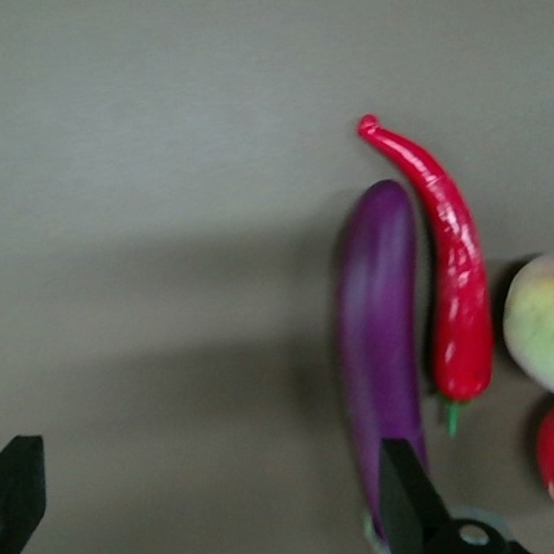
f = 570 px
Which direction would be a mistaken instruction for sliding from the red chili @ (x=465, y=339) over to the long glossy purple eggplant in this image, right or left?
Right

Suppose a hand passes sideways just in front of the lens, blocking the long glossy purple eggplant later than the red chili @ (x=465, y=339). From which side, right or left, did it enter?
Right

